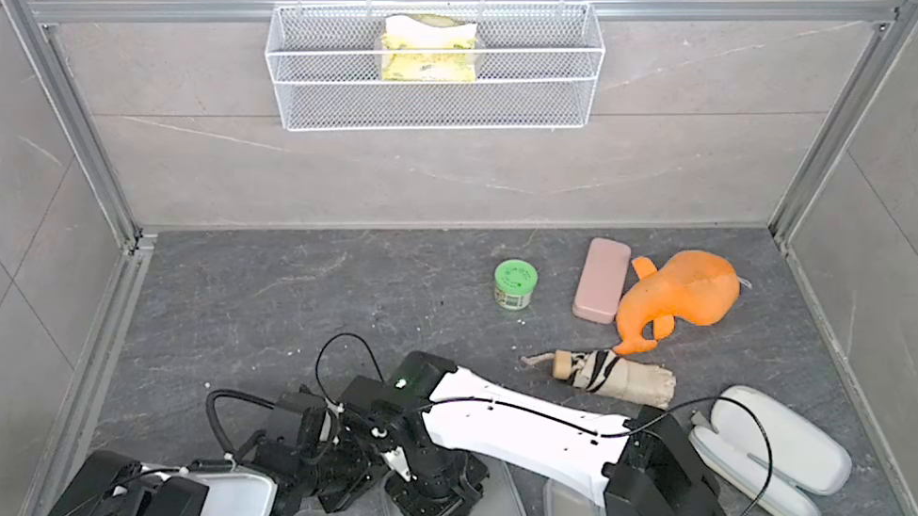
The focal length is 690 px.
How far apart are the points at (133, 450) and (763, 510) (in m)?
0.852
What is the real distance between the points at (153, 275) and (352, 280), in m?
0.342
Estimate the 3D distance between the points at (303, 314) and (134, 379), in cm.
27.4
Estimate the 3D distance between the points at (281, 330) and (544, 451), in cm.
63.2
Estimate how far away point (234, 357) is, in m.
1.068
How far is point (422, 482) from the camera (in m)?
0.731
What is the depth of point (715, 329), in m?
1.095
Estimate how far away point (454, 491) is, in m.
0.735
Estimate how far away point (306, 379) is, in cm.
104.2
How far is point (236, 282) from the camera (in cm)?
116.1
